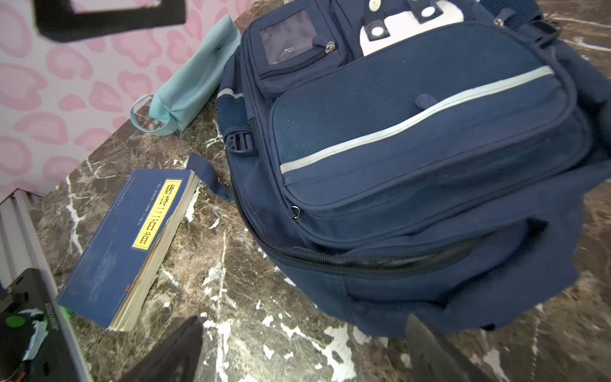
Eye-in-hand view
Question: Tell me which of pixel x=523, y=55 and pixel x=330, y=293 is more distant from the lens.
Answer: Pixel x=523, y=55

Question: Report the depth value at pixel x=114, y=211.
Answer: 12.2 inches

Question: Distance from camera: which is greater, pixel x=516, y=16 or pixel x=270, y=336?
Answer: Pixel x=516, y=16

Question: Depth reading at pixel x=481, y=176?
Answer: 6.2 inches

Question: What's the distance to pixel x=300, y=173 from the camera position?
Answer: 8.0 inches

Question: Give the 3D distance separating pixel x=523, y=55 and pixel x=481, y=176.
Answer: 4.7 inches

